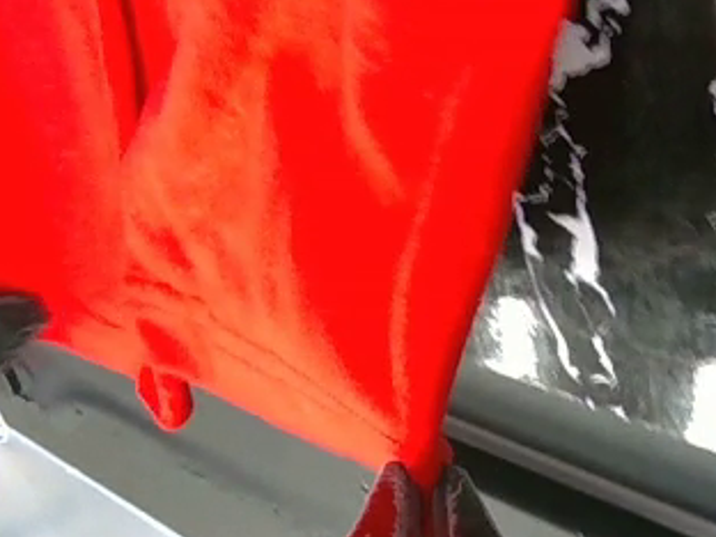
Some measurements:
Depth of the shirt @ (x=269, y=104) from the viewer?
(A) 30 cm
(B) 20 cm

B

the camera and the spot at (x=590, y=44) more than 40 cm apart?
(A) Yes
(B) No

B

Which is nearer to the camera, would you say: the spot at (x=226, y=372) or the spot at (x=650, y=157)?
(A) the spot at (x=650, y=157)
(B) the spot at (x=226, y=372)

A

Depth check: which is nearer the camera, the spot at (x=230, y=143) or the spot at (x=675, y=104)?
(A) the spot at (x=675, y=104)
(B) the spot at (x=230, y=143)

A

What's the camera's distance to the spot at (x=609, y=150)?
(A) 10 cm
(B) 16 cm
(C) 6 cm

B

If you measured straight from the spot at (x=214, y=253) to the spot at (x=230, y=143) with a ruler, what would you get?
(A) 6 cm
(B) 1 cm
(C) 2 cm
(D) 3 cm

D

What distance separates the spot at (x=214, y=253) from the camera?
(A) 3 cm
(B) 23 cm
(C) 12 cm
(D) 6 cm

B

